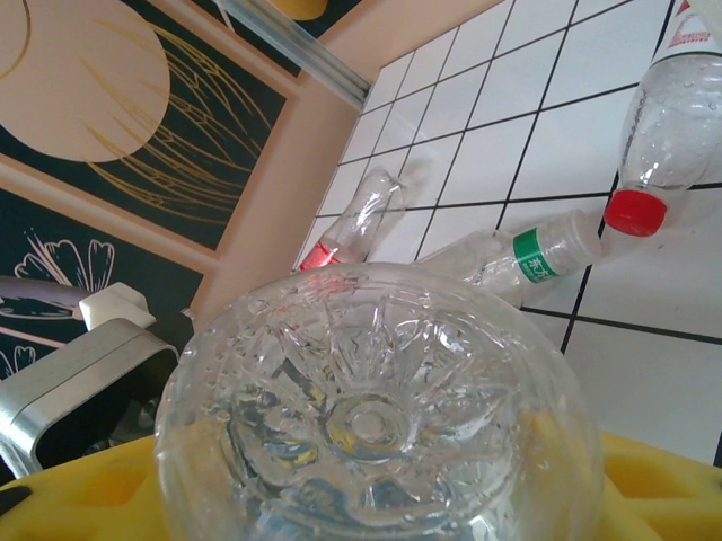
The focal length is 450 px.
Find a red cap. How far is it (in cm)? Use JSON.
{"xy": [635, 213], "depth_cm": 26.7}
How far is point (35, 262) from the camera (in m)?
0.623
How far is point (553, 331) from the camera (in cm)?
32.6
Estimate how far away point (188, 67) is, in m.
0.717
